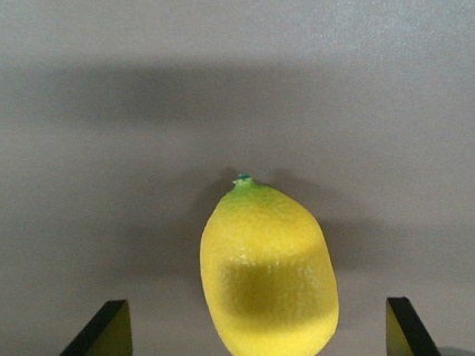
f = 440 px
> How far does the arm still need to advance before the fingertips are even with the lemon at pixel (266, 267)? Tell me briefly.
Still 9 millimeters.
> In the tool frame, what's the up/down move from the current aim to the lemon at pixel (266, 267)? Tell me briefly.
It's 11 millimeters up.
